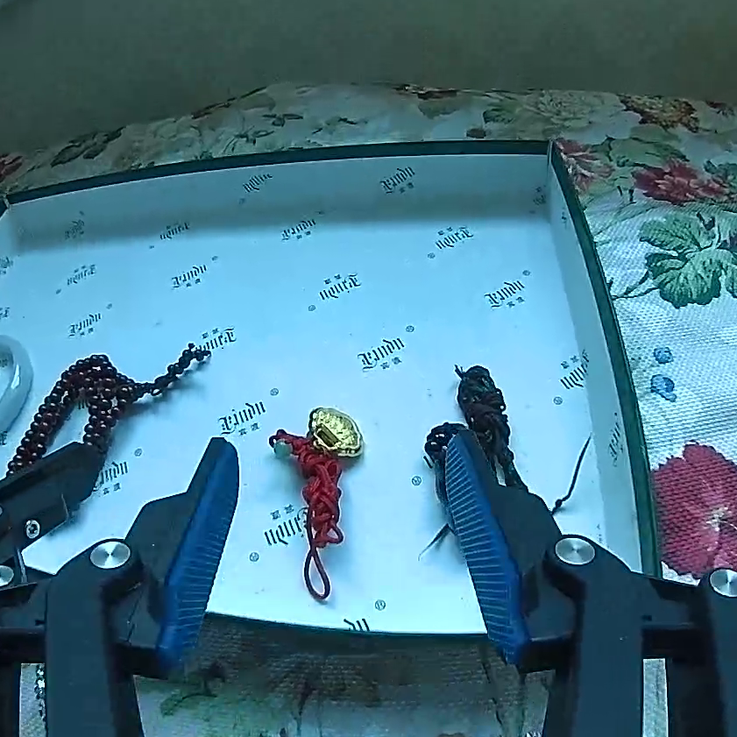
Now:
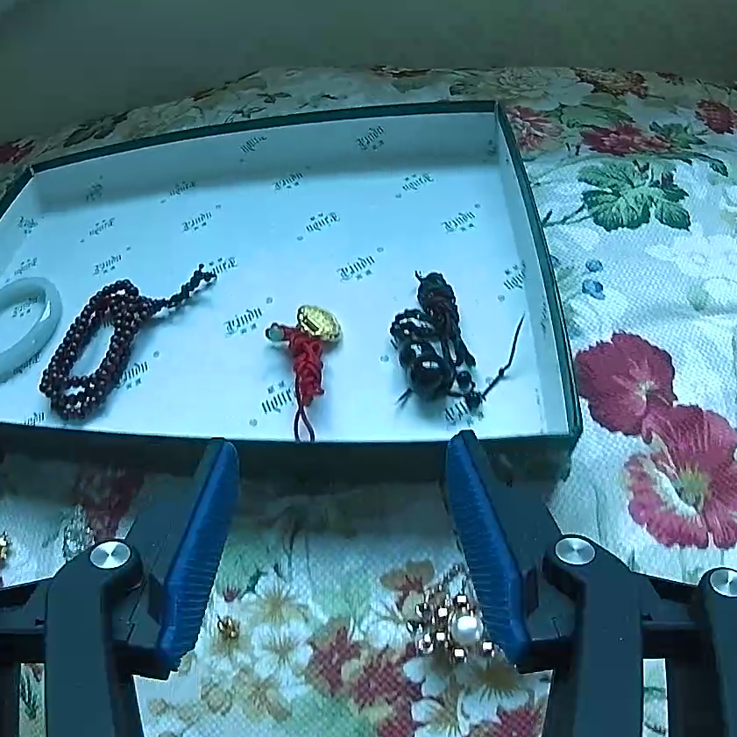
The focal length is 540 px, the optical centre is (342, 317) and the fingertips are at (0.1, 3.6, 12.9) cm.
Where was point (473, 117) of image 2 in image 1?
[520, 160]
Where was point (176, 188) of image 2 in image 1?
[167, 231]
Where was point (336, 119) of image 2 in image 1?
[356, 157]
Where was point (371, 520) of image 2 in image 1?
[395, 688]
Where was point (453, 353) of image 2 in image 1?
[501, 480]
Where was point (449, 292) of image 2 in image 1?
[498, 398]
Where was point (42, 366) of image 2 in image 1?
[9, 450]
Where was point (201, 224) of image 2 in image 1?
[194, 281]
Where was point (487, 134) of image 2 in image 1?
[536, 180]
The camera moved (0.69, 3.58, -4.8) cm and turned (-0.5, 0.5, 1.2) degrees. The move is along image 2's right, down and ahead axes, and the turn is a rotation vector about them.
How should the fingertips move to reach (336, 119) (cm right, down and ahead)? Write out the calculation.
Match in image 1: (356, 157)
Lens distortion: too large to triangulate
Depth ≈ 30.4 cm
Right of the camera ≈ -0.4 cm
Down from the camera ≈ -11.7 cm
Offset = (right, down, depth) − fingertips = (-0.4, -11.7, 30.4) − (0.1, 3.6, 12.9) = (-0.5, -15.3, 17.5) cm
Between the fingers? no
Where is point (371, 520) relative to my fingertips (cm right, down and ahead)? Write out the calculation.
Match in image 1: (395, 688)
Lens distortion: too large to triangulate
Depth ≈ 17.9 cm
Right of the camera ≈ 1.0 cm
Down from the camera ≈ 7.1 cm
Offset = (right, down, depth) − fingertips = (1.0, 7.1, 17.9) − (0.1, 3.6, 12.9) = (0.9, 3.5, 5.0) cm
Between the fingers? no
